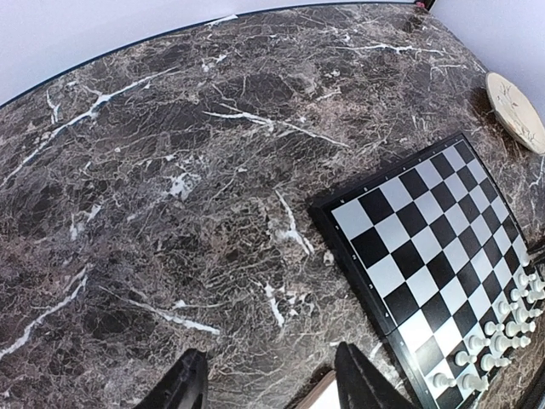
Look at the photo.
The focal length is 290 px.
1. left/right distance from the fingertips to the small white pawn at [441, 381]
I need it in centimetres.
right 16.9
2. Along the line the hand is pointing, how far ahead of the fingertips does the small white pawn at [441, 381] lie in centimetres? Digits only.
6.4
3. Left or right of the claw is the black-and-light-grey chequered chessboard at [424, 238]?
right
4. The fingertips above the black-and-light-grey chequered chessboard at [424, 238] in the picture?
no
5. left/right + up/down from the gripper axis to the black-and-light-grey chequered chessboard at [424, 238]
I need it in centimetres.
right 16.4, down 5.6
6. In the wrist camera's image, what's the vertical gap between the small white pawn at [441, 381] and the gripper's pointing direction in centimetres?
down 15.6
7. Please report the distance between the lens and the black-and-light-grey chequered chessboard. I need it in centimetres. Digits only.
27.5
